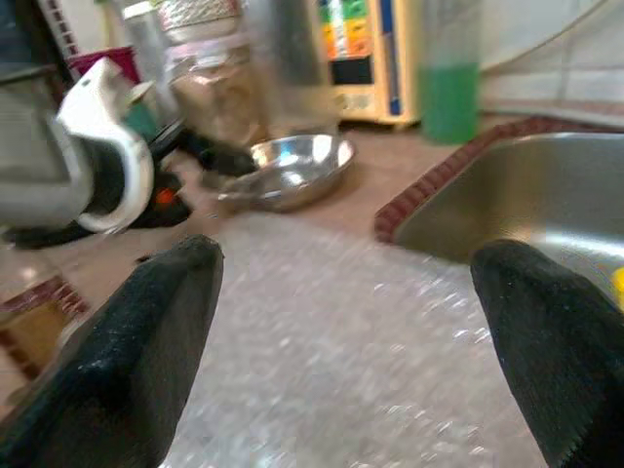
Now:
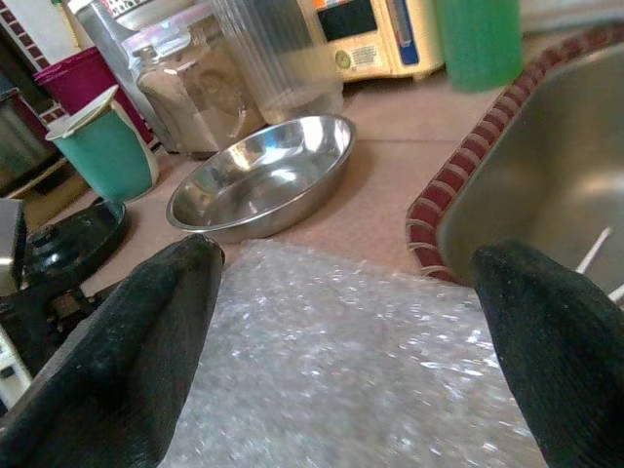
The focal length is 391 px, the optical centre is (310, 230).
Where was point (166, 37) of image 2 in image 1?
[205, 53]
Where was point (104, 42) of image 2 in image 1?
[146, 45]
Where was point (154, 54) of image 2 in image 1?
[192, 64]
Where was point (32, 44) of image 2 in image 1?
[69, 31]
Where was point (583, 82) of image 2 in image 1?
[517, 154]
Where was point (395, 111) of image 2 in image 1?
[377, 148]
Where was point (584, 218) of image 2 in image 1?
hidden
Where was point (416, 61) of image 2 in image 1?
[399, 114]
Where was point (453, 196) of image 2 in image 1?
[412, 209]
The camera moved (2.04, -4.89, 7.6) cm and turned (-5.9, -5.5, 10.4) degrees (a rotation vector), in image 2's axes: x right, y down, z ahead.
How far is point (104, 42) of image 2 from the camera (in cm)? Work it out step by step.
Same point in image 1: (146, 45)
Lens distortion: small
Corrected for the turn = (146, 45) rotated by (5.9, 5.5, -10.4) degrees = (147, 32)
Shift in x = 147 - 104 = 43 px
Pixels from centre = 147 - 310 = -163 px
Depth = (focal length * move right - pixels from centre * move ahead) / shift = (391 * 2.04 - (-163) * 7.6) / 43 = (797.64 - (-1238.8)) / 43 = 2036.44 / 43 = 47.4 cm
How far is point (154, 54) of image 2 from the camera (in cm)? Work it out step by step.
Same point in image 1: (192, 64)
Lens distortion: small
Corrected for the turn = (192, 64) rotated by (5.9, 5.5, -10.4) degrees = (195, 42)
Shift in x = 195 - 154 = 41 px
Pixels from centre = 195 - 310 = -115 px
Depth = (focal length * move right - pixels from centre * move ahead) / shift = (391 * 2.04 - (-115) * 7.6) / 41 = (797.64 - (-874)) / 41 = 1671.64 / 41 = 40.8 cm
